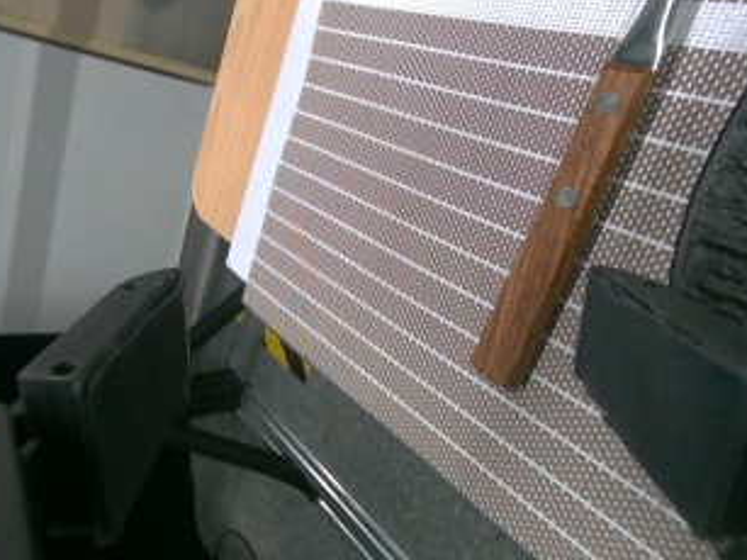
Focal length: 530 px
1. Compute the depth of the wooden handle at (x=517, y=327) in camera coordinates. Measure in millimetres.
162 millimetres
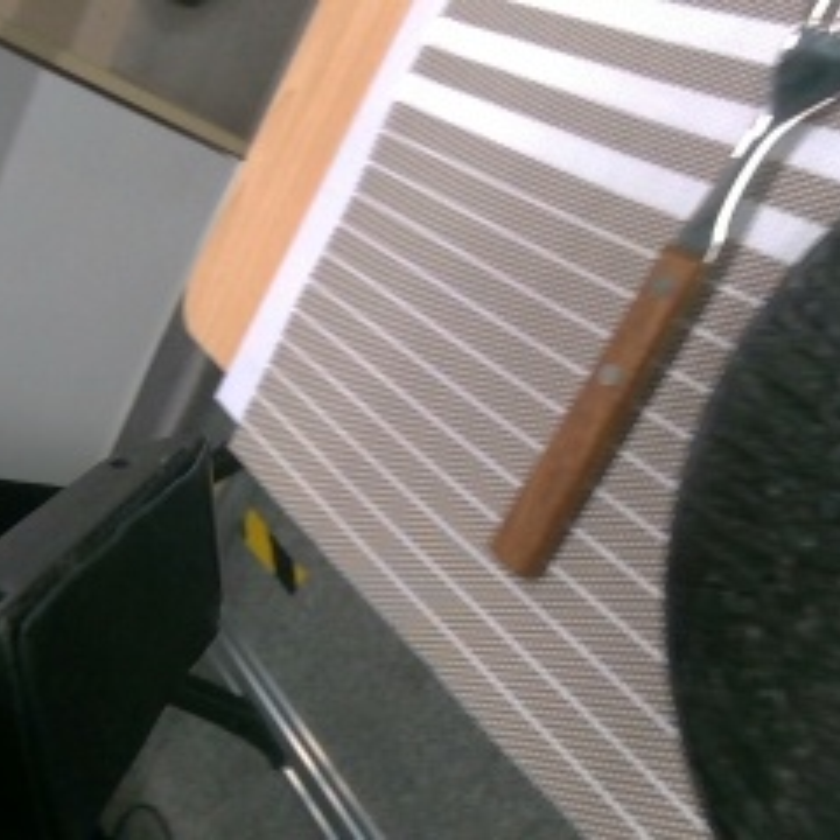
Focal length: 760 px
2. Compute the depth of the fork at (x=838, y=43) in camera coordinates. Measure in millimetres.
190 millimetres
